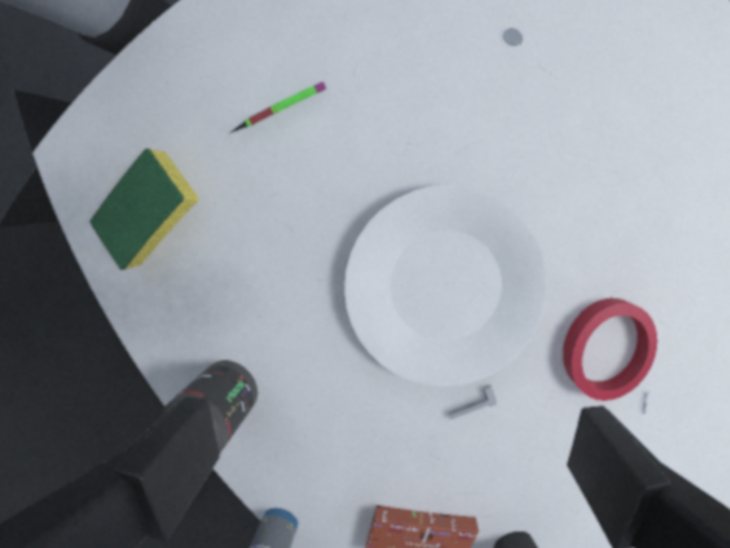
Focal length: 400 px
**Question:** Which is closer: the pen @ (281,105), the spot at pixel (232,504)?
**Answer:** the pen @ (281,105)

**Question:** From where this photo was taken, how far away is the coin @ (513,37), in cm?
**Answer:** around 29.3 centimetres

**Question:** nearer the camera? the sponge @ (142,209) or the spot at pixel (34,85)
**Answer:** the sponge @ (142,209)

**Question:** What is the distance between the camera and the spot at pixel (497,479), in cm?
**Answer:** around 36.7 centimetres

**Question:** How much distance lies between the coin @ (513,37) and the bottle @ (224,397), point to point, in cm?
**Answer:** around 40.4 centimetres

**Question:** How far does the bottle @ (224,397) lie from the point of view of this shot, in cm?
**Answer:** around 31.0 centimetres

